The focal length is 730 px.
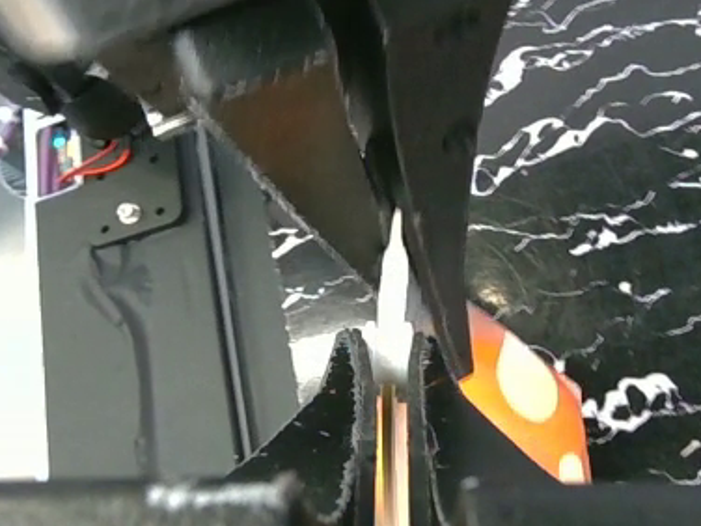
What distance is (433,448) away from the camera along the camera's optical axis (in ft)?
0.283

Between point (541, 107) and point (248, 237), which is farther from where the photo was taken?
point (248, 237)

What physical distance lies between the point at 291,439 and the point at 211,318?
1.234 ft

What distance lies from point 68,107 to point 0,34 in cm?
8.3

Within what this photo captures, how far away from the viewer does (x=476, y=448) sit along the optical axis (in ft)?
0.283

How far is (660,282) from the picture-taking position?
39.2cm

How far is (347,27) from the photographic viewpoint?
12.5cm

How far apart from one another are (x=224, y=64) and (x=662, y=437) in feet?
1.123

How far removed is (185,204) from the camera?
1.610 ft

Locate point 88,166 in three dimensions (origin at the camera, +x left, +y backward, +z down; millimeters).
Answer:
(179, -513, -66)

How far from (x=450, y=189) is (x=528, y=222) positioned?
290mm

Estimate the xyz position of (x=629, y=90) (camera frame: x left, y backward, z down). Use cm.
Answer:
(-17.0, -43.3, -10.5)

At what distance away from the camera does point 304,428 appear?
0.313 ft

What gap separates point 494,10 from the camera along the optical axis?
10.9 centimetres

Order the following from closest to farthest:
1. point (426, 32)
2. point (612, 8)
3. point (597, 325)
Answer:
point (426, 32)
point (597, 325)
point (612, 8)

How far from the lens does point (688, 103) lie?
42.0 centimetres

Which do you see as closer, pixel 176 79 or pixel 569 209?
pixel 176 79

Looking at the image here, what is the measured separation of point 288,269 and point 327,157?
333mm

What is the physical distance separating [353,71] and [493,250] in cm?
30.5

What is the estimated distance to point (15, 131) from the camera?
55.5cm

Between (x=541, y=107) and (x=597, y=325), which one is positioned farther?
(x=541, y=107)

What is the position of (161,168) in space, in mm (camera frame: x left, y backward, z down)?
(126, -498, -63)

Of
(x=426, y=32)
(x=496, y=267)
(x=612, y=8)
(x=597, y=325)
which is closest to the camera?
(x=426, y=32)
